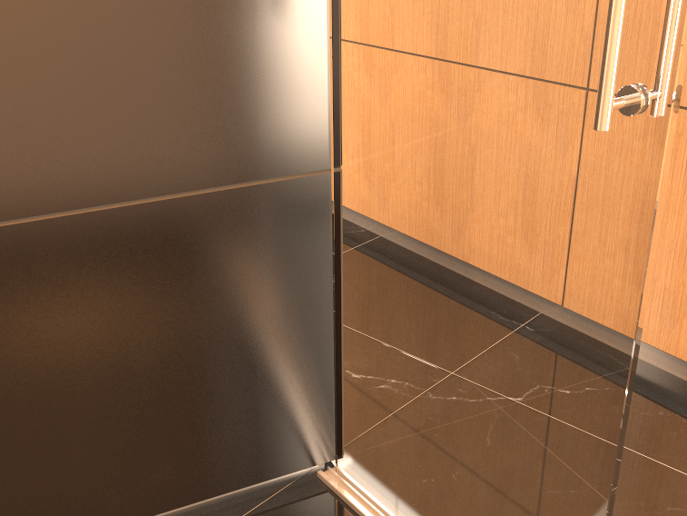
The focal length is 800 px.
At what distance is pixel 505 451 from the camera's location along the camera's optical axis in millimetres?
1712

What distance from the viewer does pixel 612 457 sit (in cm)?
148

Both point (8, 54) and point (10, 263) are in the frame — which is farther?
point (10, 263)

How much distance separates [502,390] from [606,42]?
77cm

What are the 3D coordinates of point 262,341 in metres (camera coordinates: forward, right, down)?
(2.08, -0.21, 0.21)

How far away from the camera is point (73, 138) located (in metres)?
1.68

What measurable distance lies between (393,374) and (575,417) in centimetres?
55

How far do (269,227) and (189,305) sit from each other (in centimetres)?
27

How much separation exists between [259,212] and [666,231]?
1.45 metres

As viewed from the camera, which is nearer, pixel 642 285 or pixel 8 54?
pixel 642 285

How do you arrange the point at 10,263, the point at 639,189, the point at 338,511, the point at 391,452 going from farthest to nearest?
the point at 338,511
the point at 391,452
the point at 10,263
the point at 639,189

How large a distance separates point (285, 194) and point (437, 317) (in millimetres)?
479

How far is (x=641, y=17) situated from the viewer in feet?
3.98

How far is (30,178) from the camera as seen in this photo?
5.46ft

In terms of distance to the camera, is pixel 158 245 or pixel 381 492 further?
pixel 381 492

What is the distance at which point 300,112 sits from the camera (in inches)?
74.3

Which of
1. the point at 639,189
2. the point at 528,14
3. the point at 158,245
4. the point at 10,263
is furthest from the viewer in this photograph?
the point at 158,245

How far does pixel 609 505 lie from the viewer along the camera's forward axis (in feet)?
4.98

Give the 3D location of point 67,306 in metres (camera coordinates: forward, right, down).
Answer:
(1.81, -0.63, 0.11)

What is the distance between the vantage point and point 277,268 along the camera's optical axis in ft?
6.61

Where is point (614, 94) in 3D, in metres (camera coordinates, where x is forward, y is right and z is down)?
(1.28, 0.43, -0.26)

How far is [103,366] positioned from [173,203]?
0.43 meters

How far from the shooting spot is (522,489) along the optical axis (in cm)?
170
